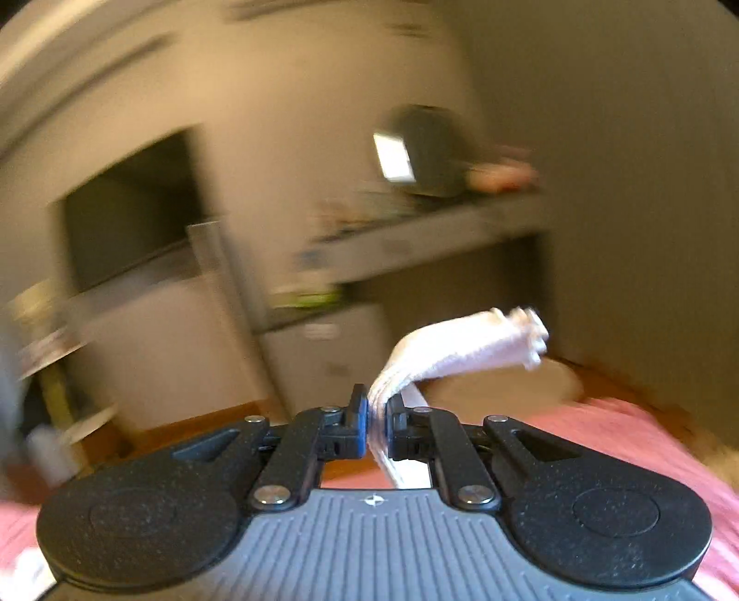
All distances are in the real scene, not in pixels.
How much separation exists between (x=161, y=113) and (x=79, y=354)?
1.455 meters

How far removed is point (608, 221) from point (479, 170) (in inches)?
28.60

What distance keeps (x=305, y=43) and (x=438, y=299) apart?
1.466m

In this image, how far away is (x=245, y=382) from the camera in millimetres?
1698

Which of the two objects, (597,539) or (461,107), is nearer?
(597,539)

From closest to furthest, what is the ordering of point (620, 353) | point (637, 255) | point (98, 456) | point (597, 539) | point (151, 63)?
point (597, 539) < point (637, 255) < point (620, 353) < point (151, 63) < point (98, 456)

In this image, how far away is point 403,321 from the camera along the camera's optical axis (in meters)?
1.672

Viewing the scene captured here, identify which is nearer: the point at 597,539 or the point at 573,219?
the point at 597,539

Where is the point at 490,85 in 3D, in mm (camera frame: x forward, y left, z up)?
(1219, -513, 1001)

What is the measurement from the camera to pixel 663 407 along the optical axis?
824 millimetres

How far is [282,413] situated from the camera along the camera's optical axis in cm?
143.8

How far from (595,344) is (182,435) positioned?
2109mm

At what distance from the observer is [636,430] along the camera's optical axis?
280mm

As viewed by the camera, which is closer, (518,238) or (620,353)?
(620,353)

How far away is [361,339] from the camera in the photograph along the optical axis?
1228 millimetres

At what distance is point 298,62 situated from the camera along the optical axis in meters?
1.305

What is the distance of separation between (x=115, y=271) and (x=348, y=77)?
1.500 metres

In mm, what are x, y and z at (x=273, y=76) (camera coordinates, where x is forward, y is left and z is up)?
(1305, 482, 1118)

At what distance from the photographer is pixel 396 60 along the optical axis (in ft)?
4.466

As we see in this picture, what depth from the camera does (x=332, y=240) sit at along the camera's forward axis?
46.36 inches

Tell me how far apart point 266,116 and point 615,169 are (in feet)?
4.686

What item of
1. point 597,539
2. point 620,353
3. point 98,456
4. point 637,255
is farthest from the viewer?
point 98,456

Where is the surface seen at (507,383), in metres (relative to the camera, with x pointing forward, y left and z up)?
(1.319, -0.546, -0.291)
